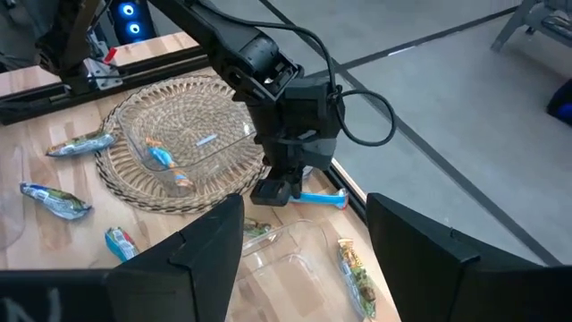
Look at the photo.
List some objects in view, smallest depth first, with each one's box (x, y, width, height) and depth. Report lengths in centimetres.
1. snack bar wrapper: [338, 239, 38, 79], 45.0 cm
2. snack bar wrapper: [105, 227, 34, 35], 45.4 cm
3. clear plastic container: [226, 220, 138, 102], 47.2 cm
4. snack bar wrapper: [20, 182, 72, 38], 48.9 cm
5. snack bar wrapper: [46, 131, 70, 26], 56.9 cm
6. clear plastic container: [118, 77, 143, 120], 62.2 cm
7. woven wicker placemat: [96, 75, 169, 139], 65.8 cm

